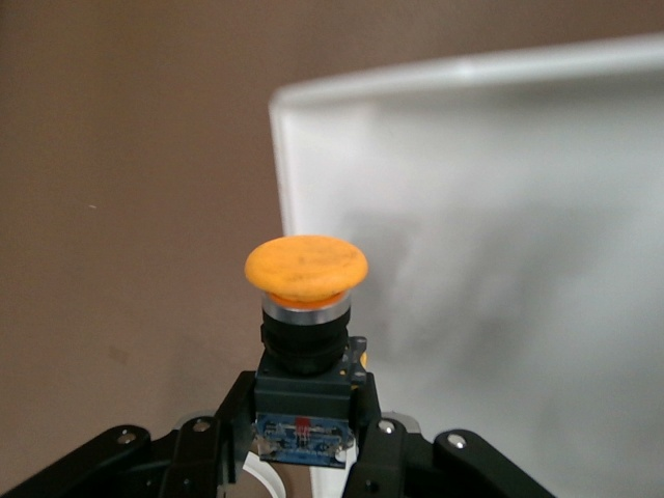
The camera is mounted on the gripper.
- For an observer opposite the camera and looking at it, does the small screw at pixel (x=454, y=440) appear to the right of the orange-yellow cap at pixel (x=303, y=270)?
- no
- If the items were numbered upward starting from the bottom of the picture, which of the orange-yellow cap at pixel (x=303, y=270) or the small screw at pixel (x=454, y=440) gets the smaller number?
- the small screw
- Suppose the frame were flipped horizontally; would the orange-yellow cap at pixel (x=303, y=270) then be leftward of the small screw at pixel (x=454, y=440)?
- no
